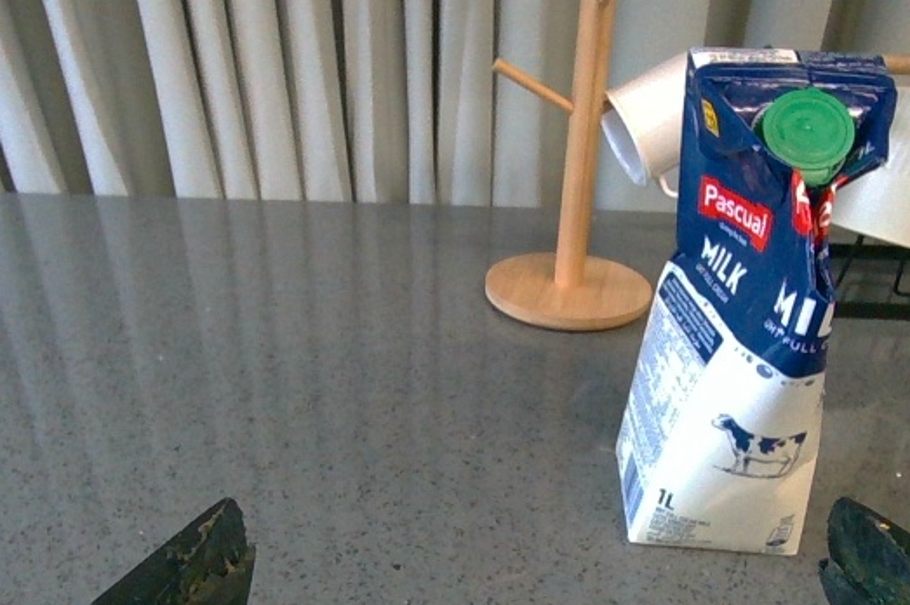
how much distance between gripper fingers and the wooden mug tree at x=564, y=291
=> 43.3 cm
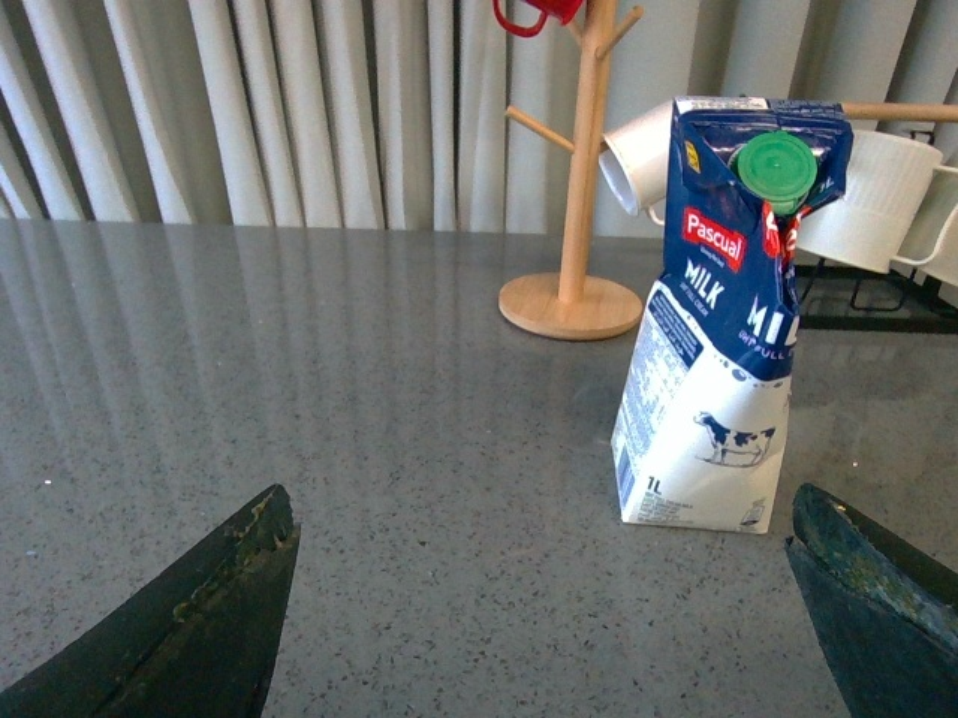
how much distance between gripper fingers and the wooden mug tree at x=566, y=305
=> 43.3 cm
